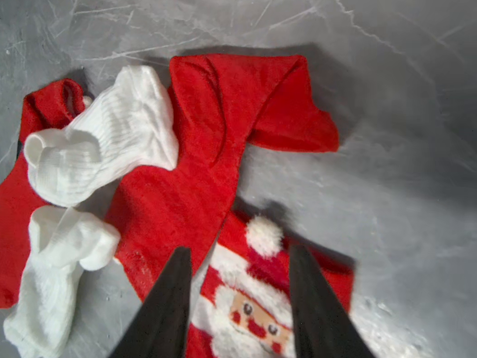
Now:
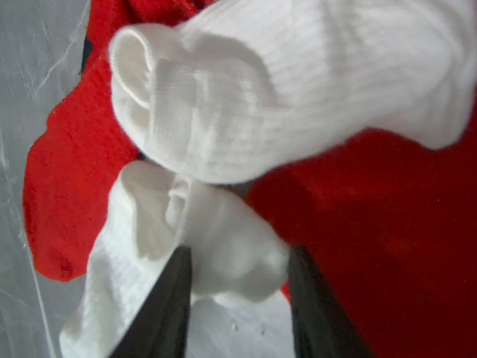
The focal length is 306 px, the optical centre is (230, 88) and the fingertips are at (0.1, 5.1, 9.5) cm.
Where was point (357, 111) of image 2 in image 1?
[122, 157]
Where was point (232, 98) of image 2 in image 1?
[78, 161]
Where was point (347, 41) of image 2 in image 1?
[123, 128]
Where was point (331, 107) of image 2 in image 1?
[112, 157]
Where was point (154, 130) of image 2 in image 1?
[38, 181]
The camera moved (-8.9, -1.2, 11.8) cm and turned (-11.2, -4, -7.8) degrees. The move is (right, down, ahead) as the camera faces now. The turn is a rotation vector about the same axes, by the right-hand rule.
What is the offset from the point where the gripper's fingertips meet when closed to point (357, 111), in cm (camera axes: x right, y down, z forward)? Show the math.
In image 1: (122, 157)
Lens distortion: small
Without the rotation = (122, 157) rotated by (11.2, 4, 7.8) degrees = (143, 82)
Shift in x = 143 - 357 = -214 px
Pixels from centre = 143 - 230 = -87 px
Depth = (focal length * move right - pixels from centre * move ahead) / shift = (306 * (-8.9) - (-87) * 11.8) / (-214) = (-2723.4 - (-1026.6)) / (-214) = -1696.8 / (-214) = 7.9 cm
Right of the camera = (x - centre x) * depth / focal length = (357 - 230) * 7.9 / 306 = 3.3 cm
Down from the camera = (y - centre y) * depth / focal length = (111 - 88) * 7.9 / 306 = 0.6 cm
Offset = (right, down, depth) - fingertips = (3.3, 0.6, 7.9) - (0.1, 5.1, 9.5) = (3.2, -4.5, -1.6) cm
Between the fingers? no
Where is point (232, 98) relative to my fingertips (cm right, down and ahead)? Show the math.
In image 1: (78, 161)
Lens distortion: small
Without the rotation = (78, 161) rotated by (11.2, 4, 7.8) degrees = (102, 80)
Shift in x = 102 - 232 = -130 px
Pixels from centre = 102 - 230 = -128 px
Depth = (focal length * move right - pixels from centre * move ahead) / shift = (306 * (-8.9) - (-128) * 11.8) / (-130) = (-2723.4 - (-1510.4)) / (-130) = -1213 / (-130) = 9.3 cm
Right of the camera = (x - centre x) * depth / focal length = (232 - 230) * 9.3 / 306 = 0.1 cm
Down from the camera = (y - centre y) * depth / focal length = (98 - 88) * 9.3 / 306 = 0.3 cm
Offset = (right, down, depth) - fingertips = (0.1, 0.3, 9.3) - (0.1, 5.1, 9.5) = (0.0, -4.8, -0.2) cm
Between the fingers? no
